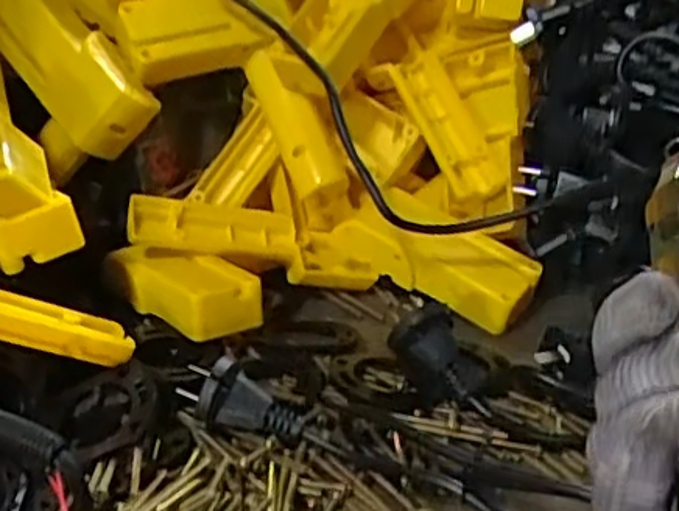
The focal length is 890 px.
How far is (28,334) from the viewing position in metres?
0.387

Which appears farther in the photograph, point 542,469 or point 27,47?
point 27,47

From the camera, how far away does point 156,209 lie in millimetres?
484

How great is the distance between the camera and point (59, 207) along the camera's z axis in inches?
16.39

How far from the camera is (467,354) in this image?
44.9cm

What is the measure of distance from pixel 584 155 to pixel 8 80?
32.2 cm

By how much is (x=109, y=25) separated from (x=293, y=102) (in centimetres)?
11.9

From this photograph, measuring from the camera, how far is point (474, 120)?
52.8 cm

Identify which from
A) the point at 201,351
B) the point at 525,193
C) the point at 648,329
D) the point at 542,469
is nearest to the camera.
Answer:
the point at 648,329

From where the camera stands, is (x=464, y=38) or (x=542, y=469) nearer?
(x=542, y=469)

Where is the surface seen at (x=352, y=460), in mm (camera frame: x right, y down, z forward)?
(5, 86, 372)

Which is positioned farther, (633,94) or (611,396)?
(633,94)

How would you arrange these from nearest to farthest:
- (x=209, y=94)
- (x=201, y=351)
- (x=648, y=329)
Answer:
(x=648, y=329) < (x=201, y=351) < (x=209, y=94)

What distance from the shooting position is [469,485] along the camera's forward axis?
0.345 meters

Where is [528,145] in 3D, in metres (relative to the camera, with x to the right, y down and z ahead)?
(0.103, -0.060, 0.489)

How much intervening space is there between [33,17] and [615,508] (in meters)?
0.391

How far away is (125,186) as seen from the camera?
521 millimetres

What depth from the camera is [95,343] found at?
398 mm

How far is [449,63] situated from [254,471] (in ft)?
0.906

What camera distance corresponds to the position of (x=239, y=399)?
384mm

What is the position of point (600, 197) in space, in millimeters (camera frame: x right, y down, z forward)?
(135, -30, 469)

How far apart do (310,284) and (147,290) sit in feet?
0.312

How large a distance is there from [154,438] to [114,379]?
0.111 feet
